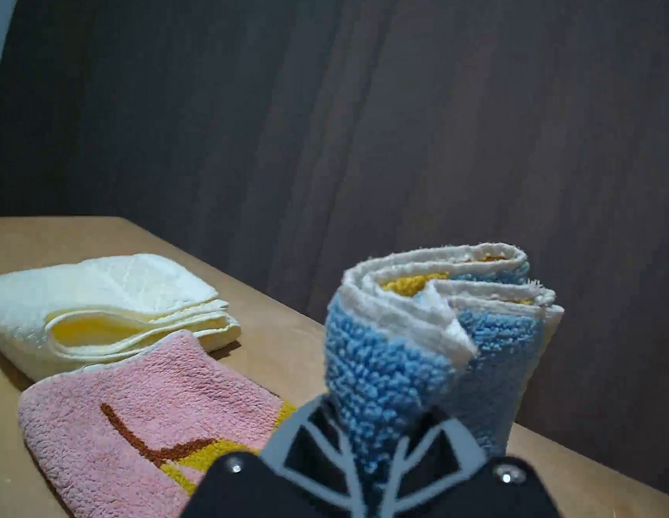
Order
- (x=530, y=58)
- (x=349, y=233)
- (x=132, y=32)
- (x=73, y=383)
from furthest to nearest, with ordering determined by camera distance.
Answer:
(x=132, y=32), (x=349, y=233), (x=530, y=58), (x=73, y=383)

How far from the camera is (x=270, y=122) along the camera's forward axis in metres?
1.212

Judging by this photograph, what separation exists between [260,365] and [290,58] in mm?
1084

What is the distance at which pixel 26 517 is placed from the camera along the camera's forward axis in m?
0.154

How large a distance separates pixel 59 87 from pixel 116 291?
2.118 metres

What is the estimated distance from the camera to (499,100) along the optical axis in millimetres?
830

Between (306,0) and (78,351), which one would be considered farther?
(306,0)

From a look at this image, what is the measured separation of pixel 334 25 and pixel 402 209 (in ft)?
1.908

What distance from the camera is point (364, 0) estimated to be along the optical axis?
1.019 metres

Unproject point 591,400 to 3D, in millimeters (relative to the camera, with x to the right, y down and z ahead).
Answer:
(567, 311, 732)

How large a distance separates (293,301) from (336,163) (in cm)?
44.2

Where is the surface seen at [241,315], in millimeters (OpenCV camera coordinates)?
(-111, 65, 451)

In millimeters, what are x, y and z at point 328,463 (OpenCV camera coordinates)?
(-2, 47, 84)

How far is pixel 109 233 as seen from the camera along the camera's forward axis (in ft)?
1.995

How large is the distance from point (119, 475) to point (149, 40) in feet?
6.223

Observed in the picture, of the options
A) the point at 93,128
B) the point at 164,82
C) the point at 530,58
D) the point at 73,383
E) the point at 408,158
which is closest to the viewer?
the point at 73,383

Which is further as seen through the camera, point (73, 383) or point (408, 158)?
point (408, 158)

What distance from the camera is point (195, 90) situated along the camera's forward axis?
4.624 ft

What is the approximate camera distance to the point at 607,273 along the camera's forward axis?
71.2 cm

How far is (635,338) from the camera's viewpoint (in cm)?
68.0

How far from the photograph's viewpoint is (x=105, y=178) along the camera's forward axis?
1795mm

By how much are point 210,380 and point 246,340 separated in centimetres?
13.9

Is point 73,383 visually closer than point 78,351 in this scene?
Yes
